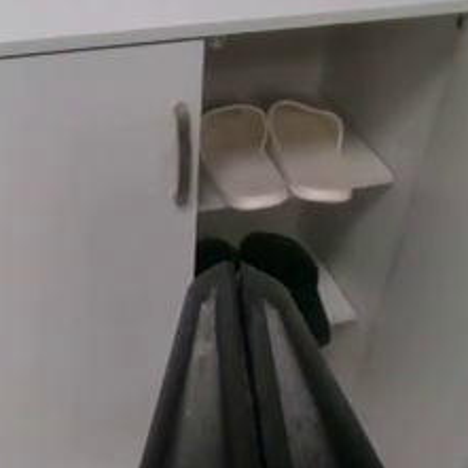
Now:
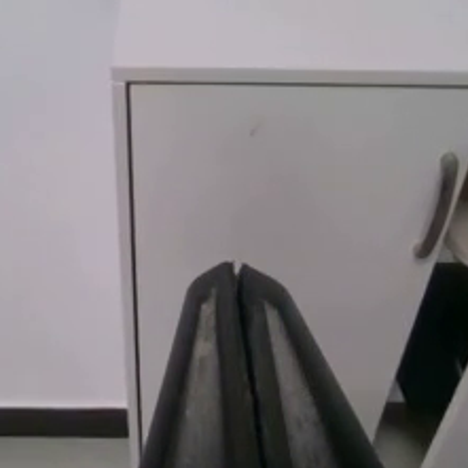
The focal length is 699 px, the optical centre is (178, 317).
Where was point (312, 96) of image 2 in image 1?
[35, 66]
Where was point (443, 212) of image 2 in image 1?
[188, 159]
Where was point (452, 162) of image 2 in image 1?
[184, 111]
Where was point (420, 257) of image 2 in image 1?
[180, 205]
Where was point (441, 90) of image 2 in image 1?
[154, 46]
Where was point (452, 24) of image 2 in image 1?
out of view
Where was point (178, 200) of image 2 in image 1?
out of view
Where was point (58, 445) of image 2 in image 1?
out of view
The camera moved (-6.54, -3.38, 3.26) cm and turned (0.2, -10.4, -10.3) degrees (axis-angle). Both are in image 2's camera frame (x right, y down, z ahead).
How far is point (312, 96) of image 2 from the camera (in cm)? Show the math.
Match in image 1: (35, 66)
Lens distortion: small
Without the rotation = (35, 66) rotated by (-0.2, 10.4, 10.3) degrees = (209, 62)
Shift in x = 209 - 312 = -103 px
Pixels from centre = 209 - 178 = 31 px
Depth = (focal length * move right - pixels from centre * move ahead) / shift = (699 * (-6.54) - 31 * 3.26) / (-103) = (-4571.46 - 101.06) / (-103) = -4672.52 / (-103) = 45.4 cm
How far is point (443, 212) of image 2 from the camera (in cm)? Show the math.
Match in image 1: (188, 159)
Lens distortion: small
Without the rotation = (188, 159) rotated by (-0.2, 10.4, 10.3) degrees = (345, 174)
Shift in x = 345 - 443 = -98 px
Pixels from centre = 345 - 178 = 167 px
Depth = (focal length * move right - pixels from centre * move ahead) / shift = (699 * (-6.54) - 167 * 3.26) / (-98) = (-4571.46 - 544.42) / (-98) = -5115.88 / (-98) = 52.2 cm
